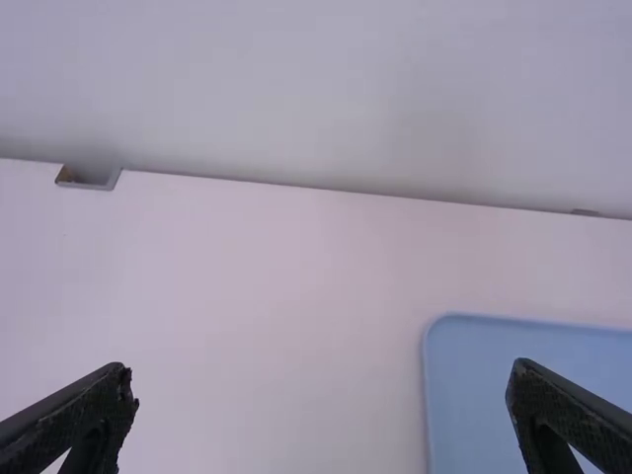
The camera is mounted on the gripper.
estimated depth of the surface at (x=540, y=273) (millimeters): 400
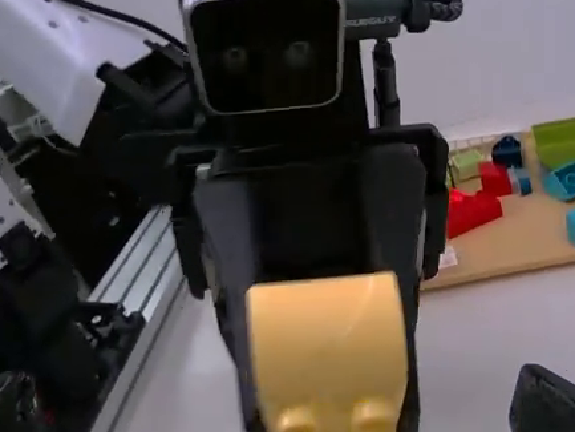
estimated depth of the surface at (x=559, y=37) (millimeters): 732
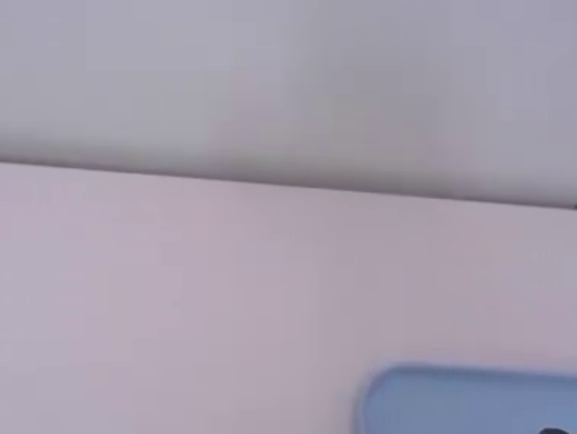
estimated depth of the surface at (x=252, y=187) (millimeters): 444
